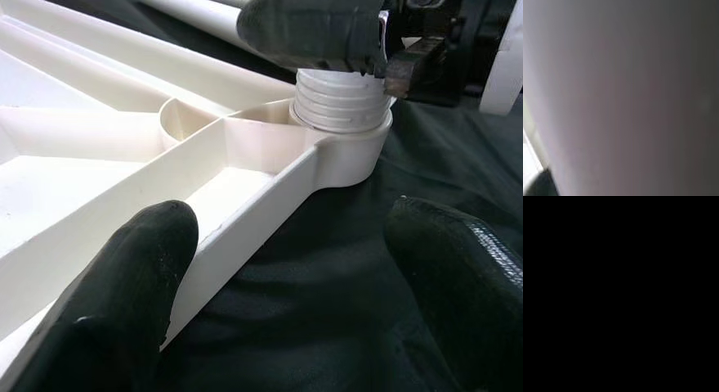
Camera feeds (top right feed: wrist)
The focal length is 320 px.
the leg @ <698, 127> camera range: 0.04 m
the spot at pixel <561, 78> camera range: 0.05 m
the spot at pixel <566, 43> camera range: 0.05 m
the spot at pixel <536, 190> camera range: 0.07 m
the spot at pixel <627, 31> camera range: 0.04 m
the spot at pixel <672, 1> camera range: 0.04 m
